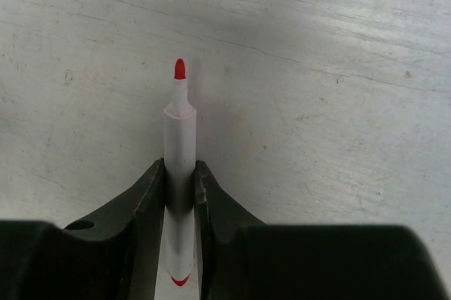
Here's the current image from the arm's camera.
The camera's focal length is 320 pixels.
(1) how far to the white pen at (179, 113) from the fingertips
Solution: 0.034 m
